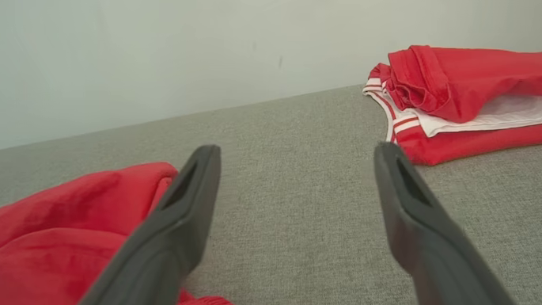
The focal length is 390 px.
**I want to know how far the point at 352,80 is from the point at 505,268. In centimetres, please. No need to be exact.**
42 centimetres

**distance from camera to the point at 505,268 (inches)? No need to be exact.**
8 inches

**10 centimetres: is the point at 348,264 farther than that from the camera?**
yes

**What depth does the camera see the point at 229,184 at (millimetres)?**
321 millimetres

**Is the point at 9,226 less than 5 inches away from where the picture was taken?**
no

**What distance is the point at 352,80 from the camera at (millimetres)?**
585 millimetres

